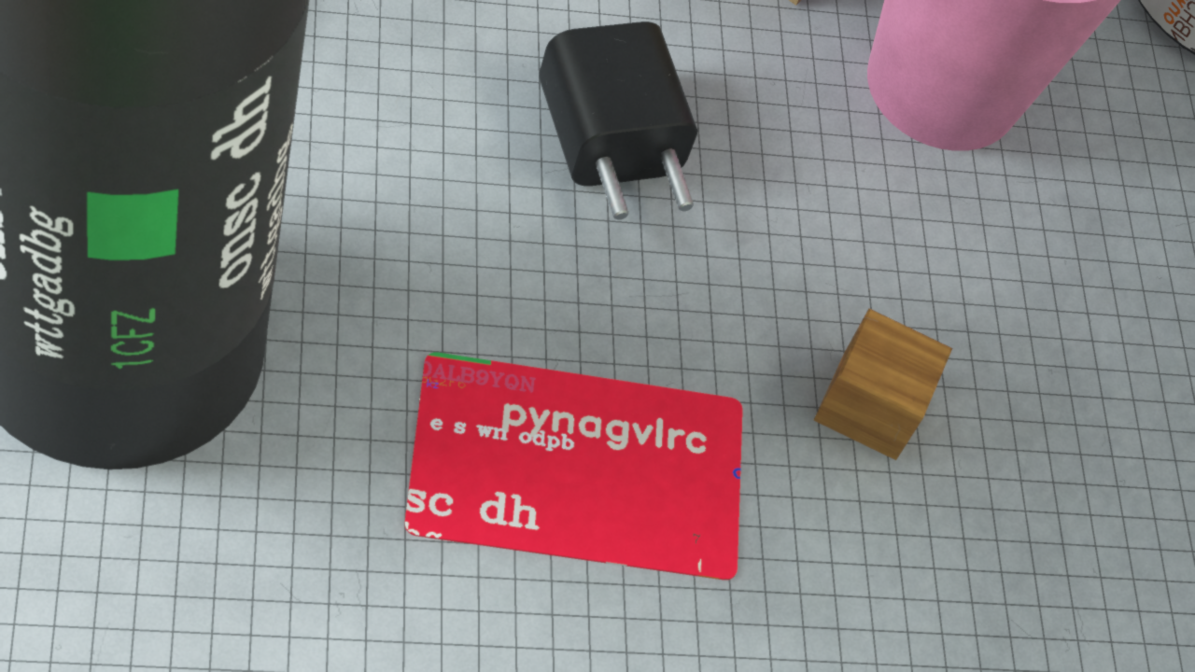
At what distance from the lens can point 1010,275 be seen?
2.101ft

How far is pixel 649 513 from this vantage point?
1.893 ft

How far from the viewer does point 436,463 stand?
573mm

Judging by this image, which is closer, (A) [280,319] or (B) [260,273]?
(B) [260,273]

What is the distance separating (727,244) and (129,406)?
0.182 meters

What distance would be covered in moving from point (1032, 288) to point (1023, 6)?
0.089 m

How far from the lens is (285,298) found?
59.1cm

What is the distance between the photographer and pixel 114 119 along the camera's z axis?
43.3 centimetres

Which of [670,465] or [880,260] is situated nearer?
[670,465]

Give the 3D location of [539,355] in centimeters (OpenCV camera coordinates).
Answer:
(-1.6, 0.5, 59.7)

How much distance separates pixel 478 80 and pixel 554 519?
0.461 feet

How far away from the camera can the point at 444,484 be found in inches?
22.45

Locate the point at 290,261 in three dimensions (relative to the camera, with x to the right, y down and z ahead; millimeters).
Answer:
(-82, -20, 597)

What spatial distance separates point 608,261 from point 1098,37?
18.6 cm

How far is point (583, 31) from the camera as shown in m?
0.624

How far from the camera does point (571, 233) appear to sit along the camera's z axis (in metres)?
0.619

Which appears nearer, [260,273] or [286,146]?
[286,146]

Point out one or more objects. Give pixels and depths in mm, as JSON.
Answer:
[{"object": "charger", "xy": [619, 108], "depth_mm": 612}]
